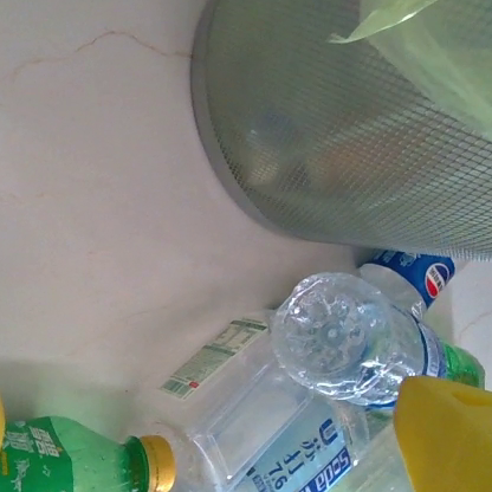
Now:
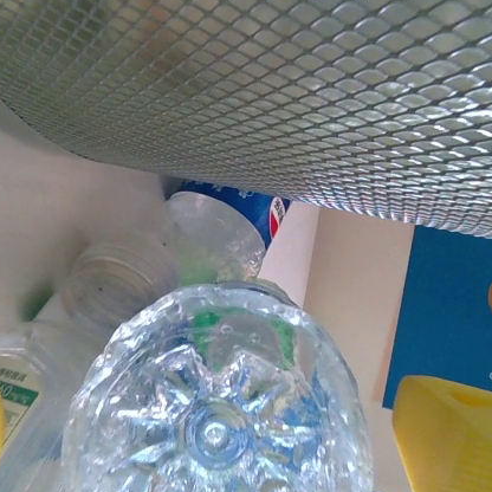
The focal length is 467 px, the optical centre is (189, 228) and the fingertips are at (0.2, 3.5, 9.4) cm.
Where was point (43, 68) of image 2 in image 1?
[282, 197]
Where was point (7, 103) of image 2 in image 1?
[265, 213]
